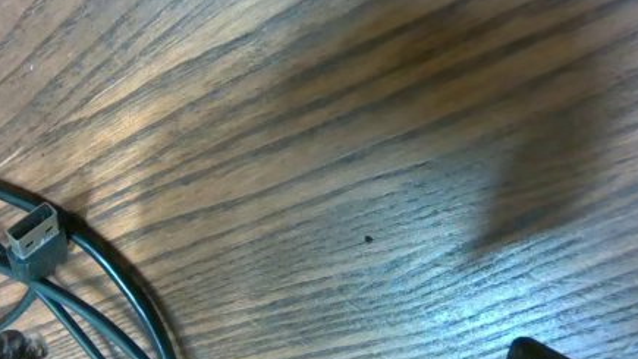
Point column 12, row 79 appears at a camera distance of 12.2 cm.
Point column 603, row 340 lies at roughly 12.2 cm from the camera.
Measured from the camera, the closer of point column 553, row 317 and point column 417, row 22 is point column 417, row 22.
Along the camera's viewing axis, point column 106, row 263 is 13.7 cm out.
Point column 125, row 8 is at a depth of 10.9 cm.
The estimated depth of point column 242, row 185 from the camera is 12.2 cm.
The distance from point column 125, row 8 to point column 417, row 22 is 6.7 cm.
